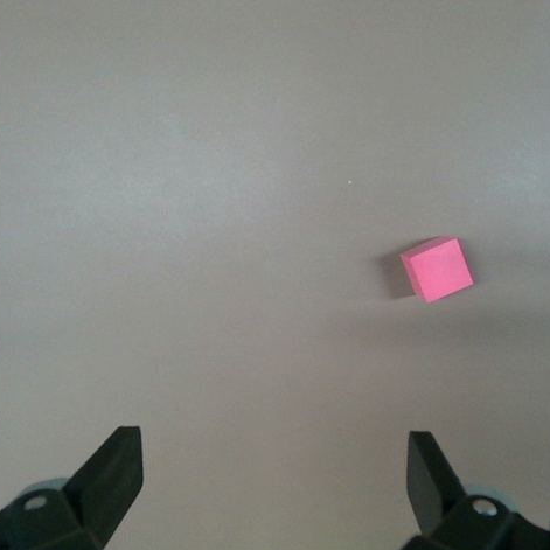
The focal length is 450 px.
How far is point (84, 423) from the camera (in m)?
0.639
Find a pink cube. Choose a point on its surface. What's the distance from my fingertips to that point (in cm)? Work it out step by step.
Where the fingertips would meet: at (275, 456), depth ≈ 16.4 cm
Pink cube: at (436, 267), depth ≈ 53.3 cm
Ahead = object depth − fingertip depth = 53.3 − 16.4 = 36.9 cm
Right of the fingertips ≈ 16.6 cm
Down from the fingertips ≈ -8.3 cm
Distance = √(ahead² + right² + down²) = √(36.9² + 16.6² + (-8.3)²) = 41.3 cm
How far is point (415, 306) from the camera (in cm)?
60.0
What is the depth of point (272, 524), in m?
0.656
